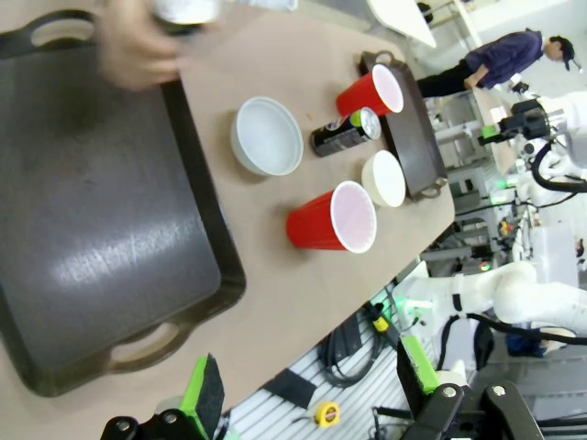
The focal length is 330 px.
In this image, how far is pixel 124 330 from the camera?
31.3 centimetres

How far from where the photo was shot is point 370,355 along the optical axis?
82.2 centimetres

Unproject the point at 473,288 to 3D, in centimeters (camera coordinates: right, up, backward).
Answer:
(49.9, -17.5, -81.7)

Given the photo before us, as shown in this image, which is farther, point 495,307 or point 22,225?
point 495,307

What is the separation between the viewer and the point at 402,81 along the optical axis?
877mm

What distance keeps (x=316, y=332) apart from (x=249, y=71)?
0.428 m

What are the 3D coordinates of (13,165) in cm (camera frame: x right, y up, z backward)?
(-28.6, 6.1, -25.0)

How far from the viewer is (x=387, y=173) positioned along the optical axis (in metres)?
0.636

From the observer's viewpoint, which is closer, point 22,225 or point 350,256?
point 22,225

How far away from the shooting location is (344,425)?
720mm

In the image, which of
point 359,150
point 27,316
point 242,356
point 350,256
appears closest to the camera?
point 27,316

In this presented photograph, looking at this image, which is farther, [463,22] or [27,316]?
[463,22]

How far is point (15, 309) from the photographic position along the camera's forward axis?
0.236m

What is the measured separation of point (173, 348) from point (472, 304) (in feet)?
2.639

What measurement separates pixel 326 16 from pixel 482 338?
255.2 cm

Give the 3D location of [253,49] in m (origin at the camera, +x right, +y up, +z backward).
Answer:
(-0.066, 0.297, -0.505)

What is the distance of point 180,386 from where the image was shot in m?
0.345

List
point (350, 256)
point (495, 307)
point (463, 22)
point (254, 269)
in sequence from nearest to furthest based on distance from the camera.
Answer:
1. point (254, 269)
2. point (350, 256)
3. point (495, 307)
4. point (463, 22)

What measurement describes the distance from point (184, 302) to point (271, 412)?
14.42 inches

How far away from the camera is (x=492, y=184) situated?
216.4 cm

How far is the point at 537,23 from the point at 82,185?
363.6 cm

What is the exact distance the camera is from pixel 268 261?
46.4cm

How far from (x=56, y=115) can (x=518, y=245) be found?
2659 millimetres
